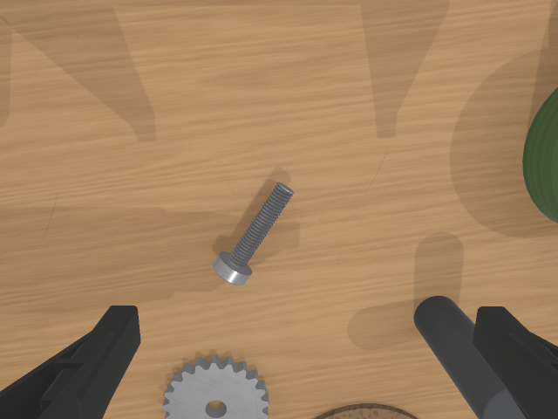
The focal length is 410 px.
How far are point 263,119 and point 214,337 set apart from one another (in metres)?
0.120

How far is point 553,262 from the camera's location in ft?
0.734

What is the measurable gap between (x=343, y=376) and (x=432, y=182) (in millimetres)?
120

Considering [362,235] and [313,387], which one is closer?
[362,235]

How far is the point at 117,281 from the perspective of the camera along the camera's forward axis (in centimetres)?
21.5

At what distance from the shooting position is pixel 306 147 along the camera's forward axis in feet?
0.661

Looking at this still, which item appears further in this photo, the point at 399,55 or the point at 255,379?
the point at 255,379

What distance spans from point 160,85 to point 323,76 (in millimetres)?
76

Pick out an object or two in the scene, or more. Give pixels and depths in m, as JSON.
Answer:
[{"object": "bolt", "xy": [252, 238], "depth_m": 0.198}, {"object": "cylinder", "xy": [464, 359], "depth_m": 0.178}, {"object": "gear", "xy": [217, 386], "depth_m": 0.226}]

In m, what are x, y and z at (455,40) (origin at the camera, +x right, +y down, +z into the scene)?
(0.082, -0.078, 0.192)

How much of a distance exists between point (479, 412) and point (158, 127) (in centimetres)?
18.2

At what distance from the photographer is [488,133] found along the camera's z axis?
204mm

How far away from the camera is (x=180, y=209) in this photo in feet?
0.679

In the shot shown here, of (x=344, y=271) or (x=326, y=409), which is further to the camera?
(x=326, y=409)

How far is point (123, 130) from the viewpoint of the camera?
19.6 cm

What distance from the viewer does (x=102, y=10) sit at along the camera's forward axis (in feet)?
0.596

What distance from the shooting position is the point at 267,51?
0.621 ft

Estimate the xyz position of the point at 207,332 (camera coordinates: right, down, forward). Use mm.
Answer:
(-39, 67, 225)
